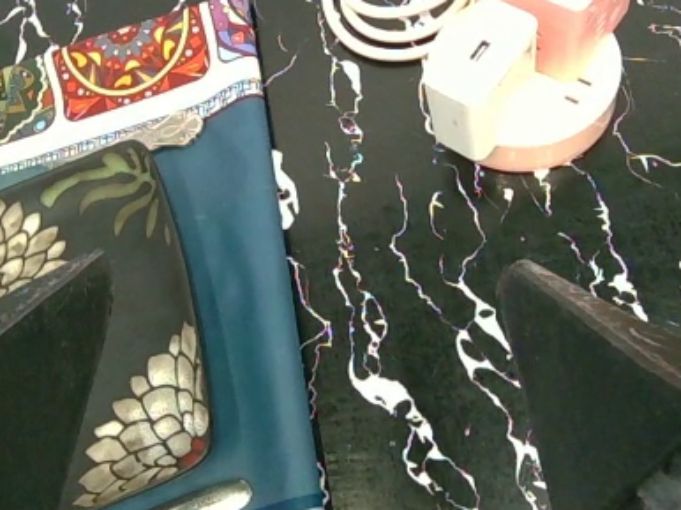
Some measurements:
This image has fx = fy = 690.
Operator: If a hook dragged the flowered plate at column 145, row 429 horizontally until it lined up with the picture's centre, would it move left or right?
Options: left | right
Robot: right
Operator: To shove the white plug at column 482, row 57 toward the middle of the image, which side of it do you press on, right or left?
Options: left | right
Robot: right
